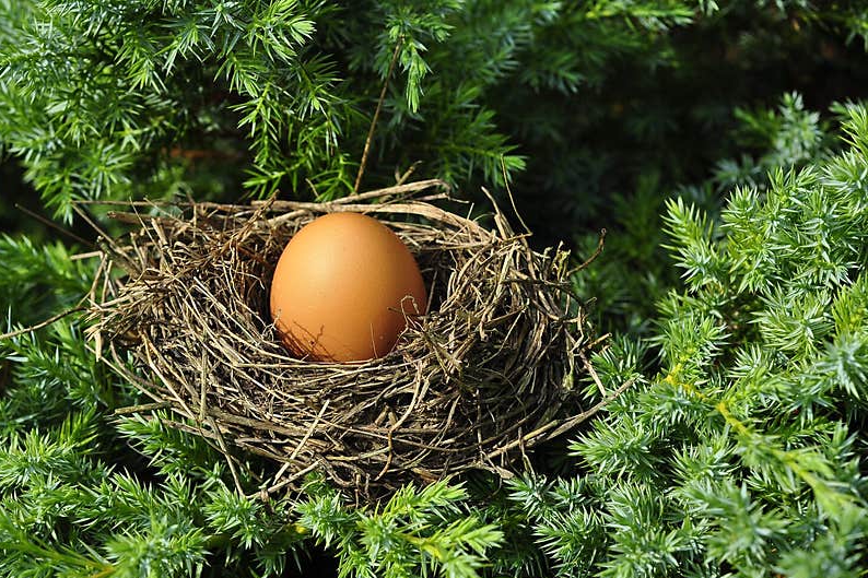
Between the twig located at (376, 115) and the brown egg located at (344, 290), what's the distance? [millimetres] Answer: about 68 millimetres
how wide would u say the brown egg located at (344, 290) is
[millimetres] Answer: about 50 millimetres
